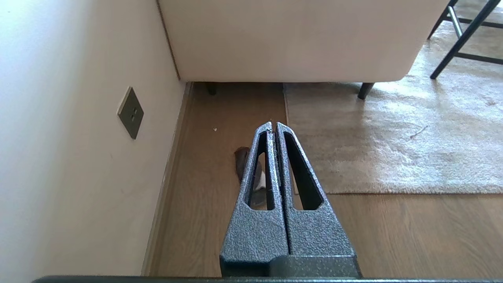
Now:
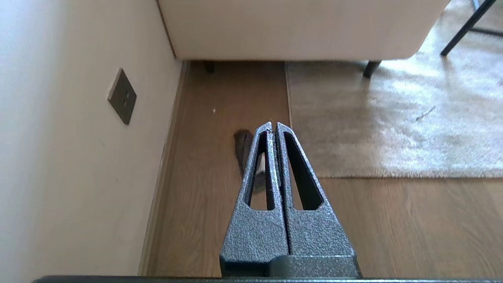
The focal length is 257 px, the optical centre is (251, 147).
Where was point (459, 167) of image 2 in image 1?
[454, 183]
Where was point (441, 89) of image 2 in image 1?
[433, 110]
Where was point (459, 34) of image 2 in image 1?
[447, 58]
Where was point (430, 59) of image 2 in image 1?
[420, 82]
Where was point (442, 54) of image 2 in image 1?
[432, 77]
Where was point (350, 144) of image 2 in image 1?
[347, 161]
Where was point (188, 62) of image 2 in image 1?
[192, 84]
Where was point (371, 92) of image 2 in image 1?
[366, 112]
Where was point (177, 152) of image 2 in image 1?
[179, 169]
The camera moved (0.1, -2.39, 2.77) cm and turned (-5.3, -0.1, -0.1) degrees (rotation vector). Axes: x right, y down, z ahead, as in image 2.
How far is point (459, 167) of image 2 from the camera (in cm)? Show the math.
In image 1: (454, 183)
Lens distortion: small
Corrected for the turn = (454, 183) rotated by (5.3, 0.1, 0.1) degrees = (453, 159)
Shift in y = 159 − 167 = -8 px, too small to triangulate
Depth ≈ 84.1 cm
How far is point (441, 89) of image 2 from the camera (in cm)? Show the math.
In image 1: (433, 110)
Lens distortion: small
Corrected for the turn = (433, 110) rotated by (5.3, 0.1, 0.1) degrees = (437, 86)
Shift in x = 437 − 441 = -4 px, too small to triangulate
Depth ≈ 102.0 cm
